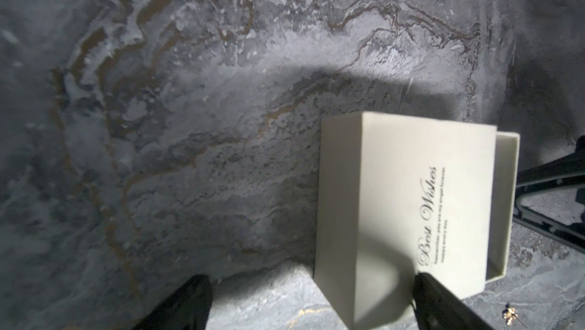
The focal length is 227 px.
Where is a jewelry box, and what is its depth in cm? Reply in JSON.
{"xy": [405, 196], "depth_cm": 8.4}
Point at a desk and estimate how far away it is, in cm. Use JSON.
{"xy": [166, 143], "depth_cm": 8.1}
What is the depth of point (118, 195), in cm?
7.7
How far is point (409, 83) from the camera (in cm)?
11.8
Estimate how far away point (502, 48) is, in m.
0.144
